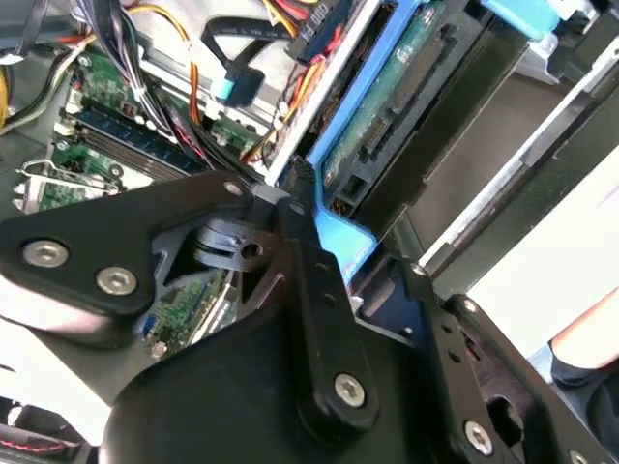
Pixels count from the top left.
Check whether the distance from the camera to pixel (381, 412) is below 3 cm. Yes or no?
No.
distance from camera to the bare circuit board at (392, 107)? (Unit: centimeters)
The camera is 13.1 cm from the bare circuit board at (392, 107).
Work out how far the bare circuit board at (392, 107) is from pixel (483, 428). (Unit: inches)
Somewhere around 4.0 in.
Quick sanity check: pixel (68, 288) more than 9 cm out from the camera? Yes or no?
No.
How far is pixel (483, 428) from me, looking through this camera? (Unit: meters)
About 0.067 m.
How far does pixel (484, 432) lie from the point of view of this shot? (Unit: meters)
About 0.067 m.
